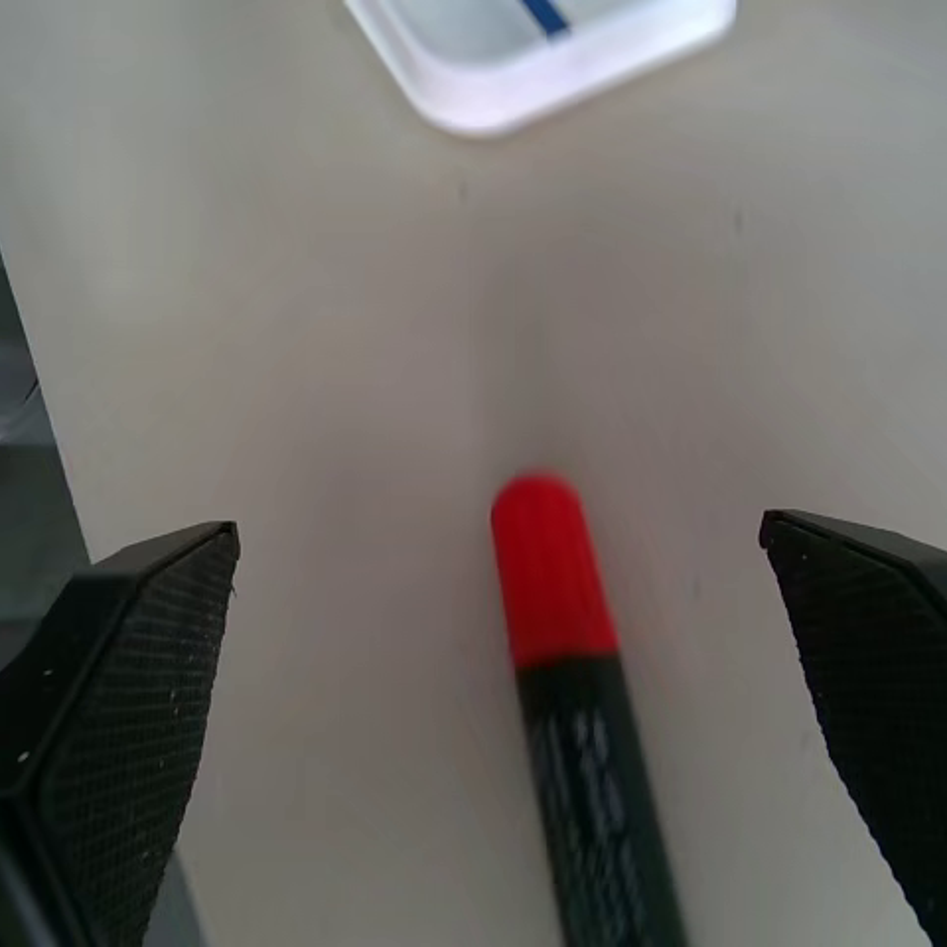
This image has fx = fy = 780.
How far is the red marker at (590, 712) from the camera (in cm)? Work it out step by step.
Actual size: about 1.7 cm
Edges: (525, 727), (627, 705)
Size in pixels = sqrt((627 - 525)^2 + (727 - 705)^2) = 104 px
Distance = focal length * actual size / size in pixels = 780 * 1.7 / 104 = 12.8 cm
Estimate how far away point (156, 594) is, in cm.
7.5
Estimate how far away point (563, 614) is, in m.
0.135
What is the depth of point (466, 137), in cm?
18.8
